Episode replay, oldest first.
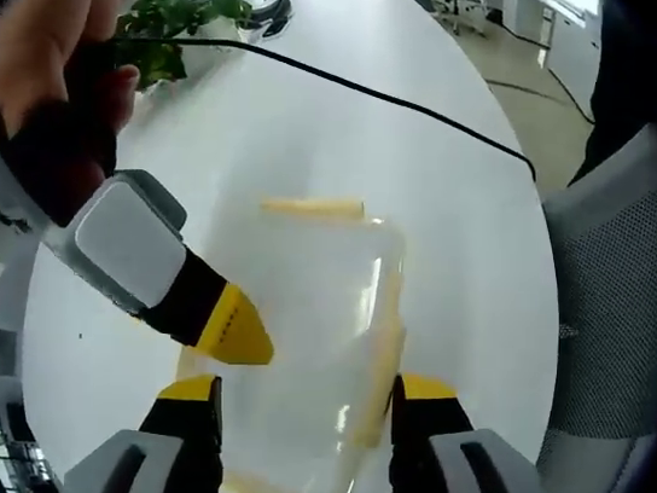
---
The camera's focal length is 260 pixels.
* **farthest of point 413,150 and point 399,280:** point 413,150
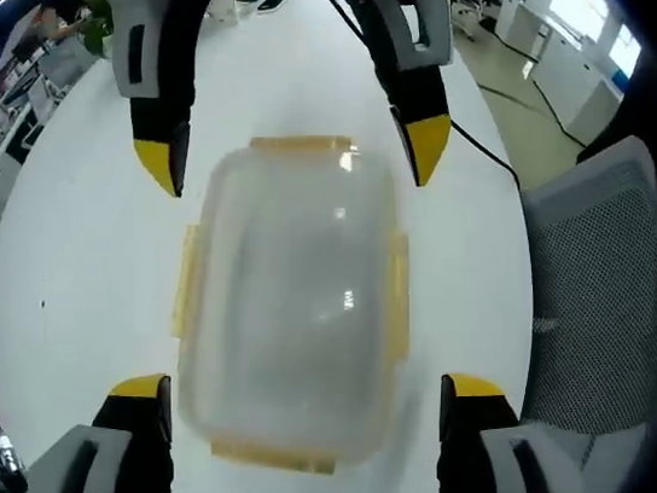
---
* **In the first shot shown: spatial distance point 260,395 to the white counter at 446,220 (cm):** 21.1
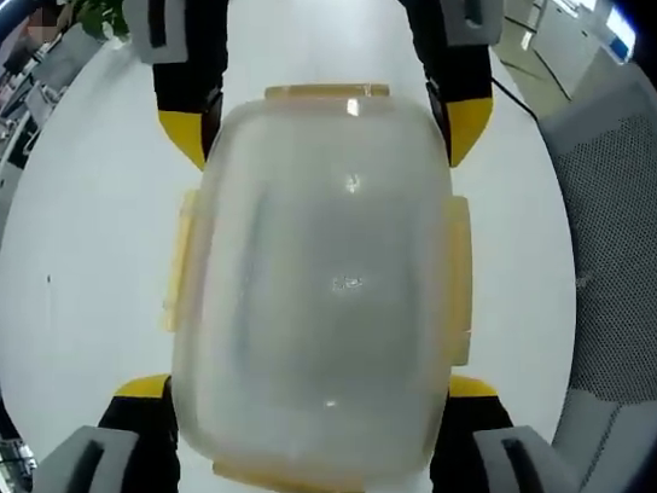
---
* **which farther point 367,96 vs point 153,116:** point 153,116
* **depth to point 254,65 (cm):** 22.0
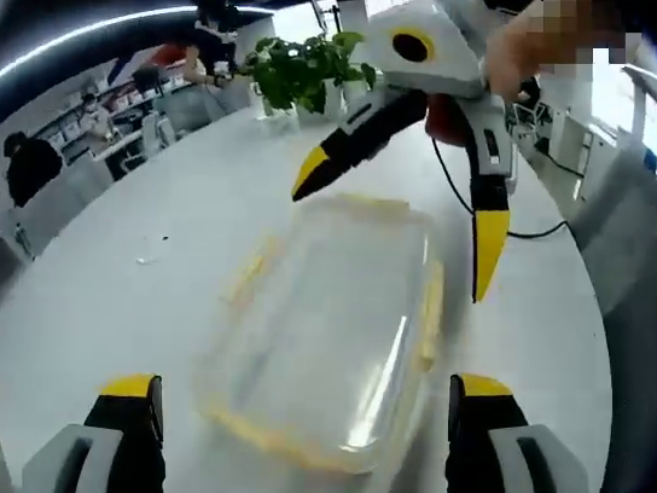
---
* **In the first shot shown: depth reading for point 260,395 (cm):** 17.5
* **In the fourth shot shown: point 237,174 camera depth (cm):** 45.8
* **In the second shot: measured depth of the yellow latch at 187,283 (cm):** 19.0
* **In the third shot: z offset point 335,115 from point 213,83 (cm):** 4.7
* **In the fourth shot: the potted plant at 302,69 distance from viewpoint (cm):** 54.5
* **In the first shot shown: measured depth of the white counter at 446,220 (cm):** 20.0
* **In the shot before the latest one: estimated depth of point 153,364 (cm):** 14.8
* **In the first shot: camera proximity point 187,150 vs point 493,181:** point 493,181
